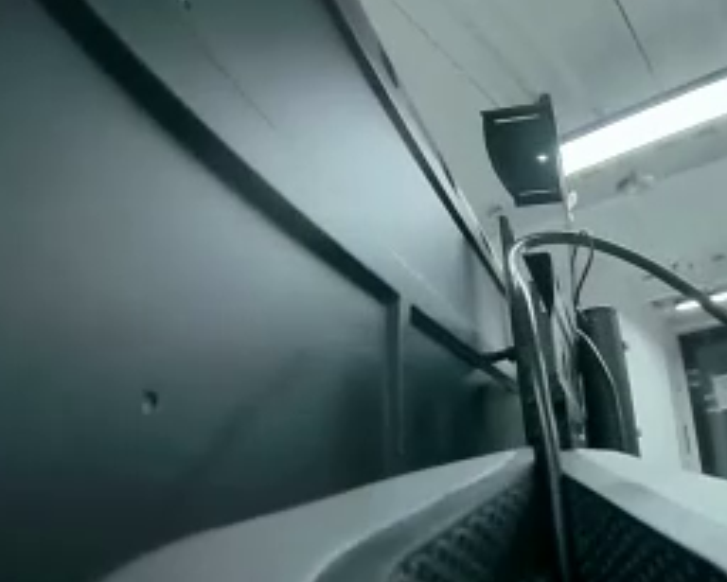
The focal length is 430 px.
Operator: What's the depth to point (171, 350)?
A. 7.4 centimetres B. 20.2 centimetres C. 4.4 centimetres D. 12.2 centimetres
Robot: D
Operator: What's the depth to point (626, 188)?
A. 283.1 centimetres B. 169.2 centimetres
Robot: B
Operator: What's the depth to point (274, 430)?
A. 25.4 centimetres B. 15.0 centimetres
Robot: B
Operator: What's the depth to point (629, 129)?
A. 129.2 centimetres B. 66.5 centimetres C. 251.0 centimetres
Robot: A
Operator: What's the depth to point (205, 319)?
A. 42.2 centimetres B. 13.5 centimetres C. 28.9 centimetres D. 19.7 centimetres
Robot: B
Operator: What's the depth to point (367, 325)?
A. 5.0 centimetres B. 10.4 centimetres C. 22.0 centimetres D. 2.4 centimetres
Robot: C
